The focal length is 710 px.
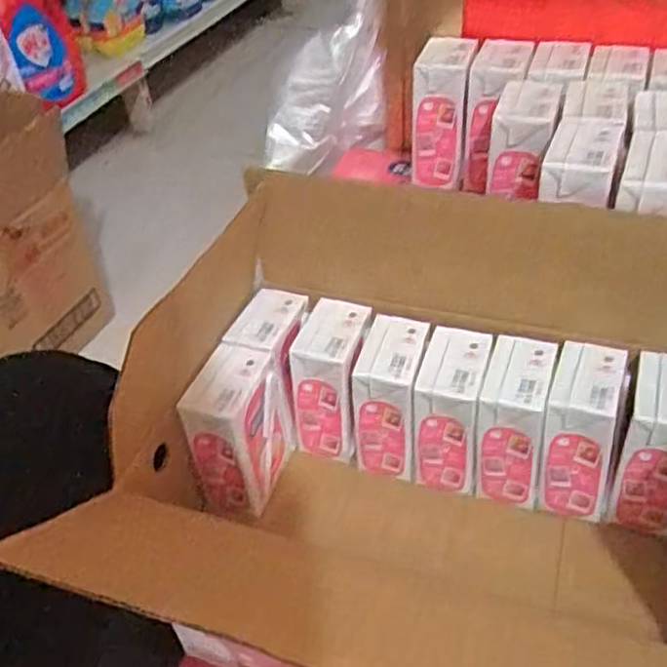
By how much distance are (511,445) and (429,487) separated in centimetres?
8.1

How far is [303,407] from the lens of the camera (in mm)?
524

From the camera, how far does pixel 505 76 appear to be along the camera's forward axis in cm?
55.9

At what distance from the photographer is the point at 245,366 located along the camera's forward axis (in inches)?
19.34

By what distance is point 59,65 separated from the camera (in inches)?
56.72

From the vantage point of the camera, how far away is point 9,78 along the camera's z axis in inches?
52.43

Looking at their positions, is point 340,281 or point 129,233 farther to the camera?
point 129,233

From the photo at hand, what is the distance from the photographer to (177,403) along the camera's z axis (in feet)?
1.512

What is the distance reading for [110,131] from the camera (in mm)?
1706

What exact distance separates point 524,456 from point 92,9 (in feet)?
5.233

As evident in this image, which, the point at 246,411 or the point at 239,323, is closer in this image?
the point at 246,411

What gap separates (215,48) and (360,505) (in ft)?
5.139

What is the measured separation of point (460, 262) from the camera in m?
0.486

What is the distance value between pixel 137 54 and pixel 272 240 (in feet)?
4.475

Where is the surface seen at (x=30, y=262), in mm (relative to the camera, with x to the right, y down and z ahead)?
(-459, -107, 1077)

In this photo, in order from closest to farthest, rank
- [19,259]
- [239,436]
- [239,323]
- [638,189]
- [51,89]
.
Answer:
[638,189] < [239,436] < [239,323] < [19,259] < [51,89]

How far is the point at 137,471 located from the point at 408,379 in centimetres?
18.1

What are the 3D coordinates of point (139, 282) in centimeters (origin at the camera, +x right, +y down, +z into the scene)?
(-49.2, -13.0, 180.4)

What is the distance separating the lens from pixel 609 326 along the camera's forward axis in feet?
1.568

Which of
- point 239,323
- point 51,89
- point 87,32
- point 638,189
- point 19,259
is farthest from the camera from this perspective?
point 87,32

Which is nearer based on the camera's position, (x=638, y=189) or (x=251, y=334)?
(x=638, y=189)

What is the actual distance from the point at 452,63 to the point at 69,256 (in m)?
0.773

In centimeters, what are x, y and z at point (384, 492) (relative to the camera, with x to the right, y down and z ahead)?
(3.8, 11.8, 52.7)
